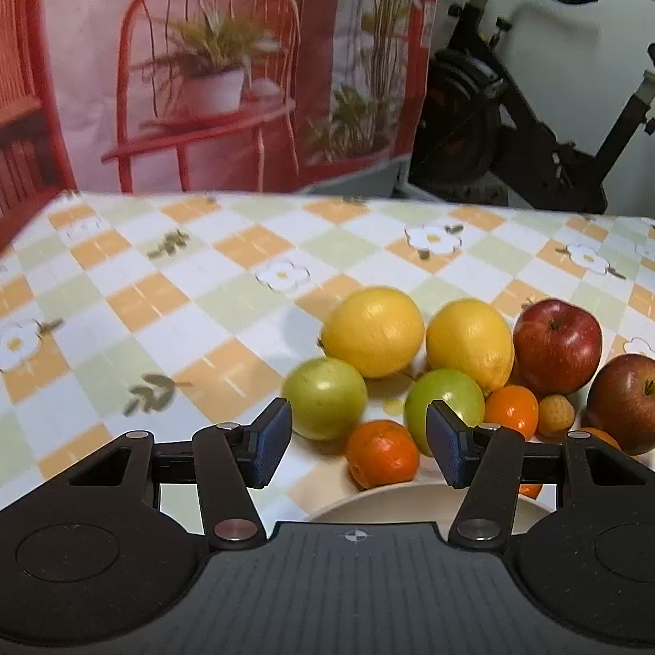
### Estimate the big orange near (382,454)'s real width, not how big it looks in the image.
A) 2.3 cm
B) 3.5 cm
B)

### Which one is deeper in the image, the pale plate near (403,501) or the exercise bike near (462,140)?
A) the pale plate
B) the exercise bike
B)

